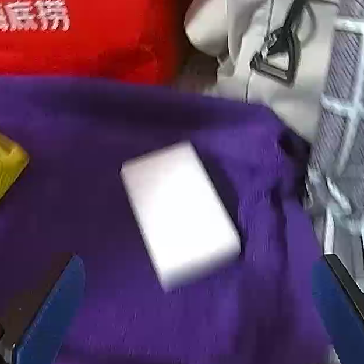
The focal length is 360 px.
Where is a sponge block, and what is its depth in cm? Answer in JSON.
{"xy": [183, 213], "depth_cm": 20.8}
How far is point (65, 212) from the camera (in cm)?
24.1
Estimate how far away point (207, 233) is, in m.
0.20
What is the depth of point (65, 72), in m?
0.29
